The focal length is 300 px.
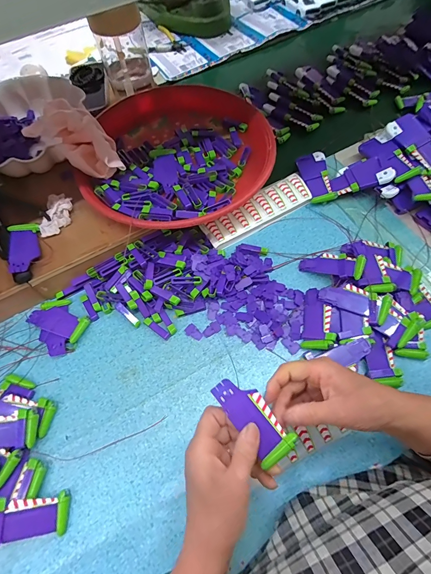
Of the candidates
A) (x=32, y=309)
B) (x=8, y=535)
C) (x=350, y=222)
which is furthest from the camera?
(x=350, y=222)

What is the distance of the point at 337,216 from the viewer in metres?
0.520

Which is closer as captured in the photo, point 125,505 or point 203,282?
point 125,505

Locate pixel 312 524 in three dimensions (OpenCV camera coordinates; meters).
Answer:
(0.097, 0.237, 0.303)

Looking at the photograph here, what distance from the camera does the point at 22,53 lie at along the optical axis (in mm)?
803

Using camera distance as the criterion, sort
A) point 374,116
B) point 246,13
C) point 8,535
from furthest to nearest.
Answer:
point 246,13 → point 374,116 → point 8,535

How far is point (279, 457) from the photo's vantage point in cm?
28.4

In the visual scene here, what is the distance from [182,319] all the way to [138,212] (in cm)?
16.9

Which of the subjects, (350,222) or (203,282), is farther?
(350,222)

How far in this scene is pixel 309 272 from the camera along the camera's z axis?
1.549 feet

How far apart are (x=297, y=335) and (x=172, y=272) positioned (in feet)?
0.669

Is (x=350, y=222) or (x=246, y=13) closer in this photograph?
(x=350, y=222)

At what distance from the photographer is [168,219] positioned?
43.5cm

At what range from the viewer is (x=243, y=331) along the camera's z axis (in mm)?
439

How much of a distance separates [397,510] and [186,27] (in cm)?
105.1

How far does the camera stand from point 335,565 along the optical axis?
0.733 ft

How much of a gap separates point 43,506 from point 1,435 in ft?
0.319

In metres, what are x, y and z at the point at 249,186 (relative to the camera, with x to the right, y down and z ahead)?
(0.051, -0.151, 0.453)

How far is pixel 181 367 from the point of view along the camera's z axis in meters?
0.424

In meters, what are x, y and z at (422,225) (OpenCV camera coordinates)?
(0.341, -0.102, 0.500)

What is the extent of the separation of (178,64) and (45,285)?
0.652 m

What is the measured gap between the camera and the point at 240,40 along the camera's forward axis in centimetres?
78.0

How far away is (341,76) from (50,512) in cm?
91.6
